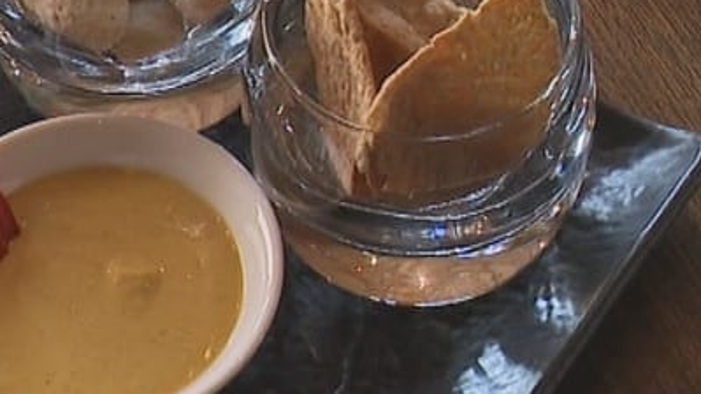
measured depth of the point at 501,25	0.567 m
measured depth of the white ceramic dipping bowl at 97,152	0.594 m
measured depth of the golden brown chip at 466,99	0.564 m
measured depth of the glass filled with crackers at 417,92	0.559 m
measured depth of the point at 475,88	0.564 m
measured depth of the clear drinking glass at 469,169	0.563 m
